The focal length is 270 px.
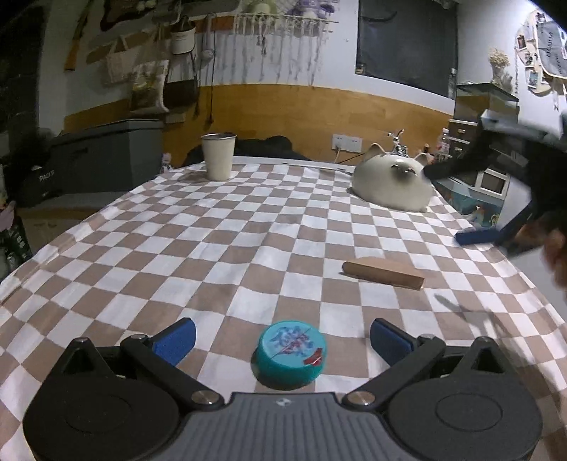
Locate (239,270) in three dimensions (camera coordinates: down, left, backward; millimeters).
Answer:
(12, 45, -272)

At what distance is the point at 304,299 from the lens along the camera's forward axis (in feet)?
0.785

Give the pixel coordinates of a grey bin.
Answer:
(106, 159)

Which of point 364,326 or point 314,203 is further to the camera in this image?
point 314,203

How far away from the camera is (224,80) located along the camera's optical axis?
4.022 feet

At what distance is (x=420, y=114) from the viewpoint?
121.3cm

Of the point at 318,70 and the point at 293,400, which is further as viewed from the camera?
the point at 318,70

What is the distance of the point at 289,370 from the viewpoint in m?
0.156

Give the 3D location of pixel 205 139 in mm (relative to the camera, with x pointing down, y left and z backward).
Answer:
(-265, 173, -526)

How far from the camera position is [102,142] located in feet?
3.502

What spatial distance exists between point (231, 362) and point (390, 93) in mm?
1567

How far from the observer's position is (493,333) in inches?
7.74

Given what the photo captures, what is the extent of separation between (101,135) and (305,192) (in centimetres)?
125.8

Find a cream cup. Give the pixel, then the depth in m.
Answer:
(218, 156), 0.544 m

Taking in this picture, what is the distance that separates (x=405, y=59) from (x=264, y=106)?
0.907 m

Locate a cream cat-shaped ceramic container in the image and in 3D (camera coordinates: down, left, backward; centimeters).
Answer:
(393, 184), at (-14.3, -21.4, -46.8)

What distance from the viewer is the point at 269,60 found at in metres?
1.156

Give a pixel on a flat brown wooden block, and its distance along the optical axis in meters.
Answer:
[383, 274], 0.268 meters

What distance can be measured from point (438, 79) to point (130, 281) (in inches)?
70.62

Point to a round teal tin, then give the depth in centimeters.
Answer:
[291,353], 16.6 centimeters

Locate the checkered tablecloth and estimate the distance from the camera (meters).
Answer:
(226, 255), 0.296 meters

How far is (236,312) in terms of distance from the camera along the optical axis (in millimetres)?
218

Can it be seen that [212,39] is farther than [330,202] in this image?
Yes
